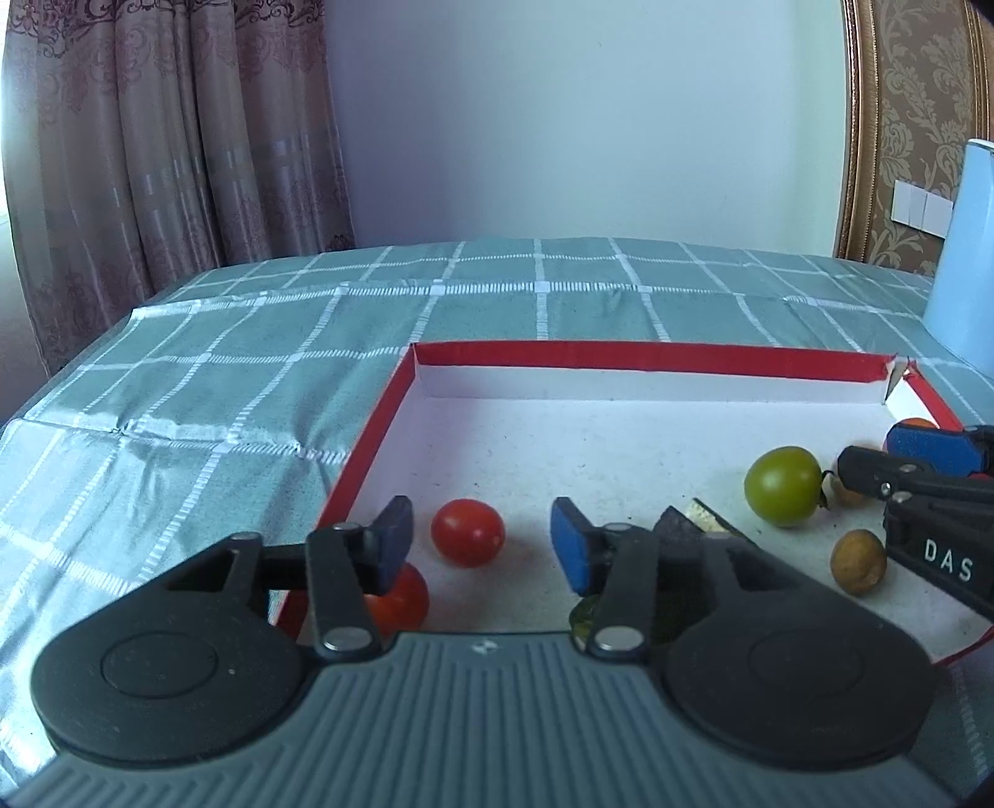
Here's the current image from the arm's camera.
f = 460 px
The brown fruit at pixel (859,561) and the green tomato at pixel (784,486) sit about 46 mm from each other.
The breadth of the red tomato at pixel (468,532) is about 28 mm.
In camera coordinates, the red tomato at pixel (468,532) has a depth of 160 mm.
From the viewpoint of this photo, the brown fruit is 125 mm away.
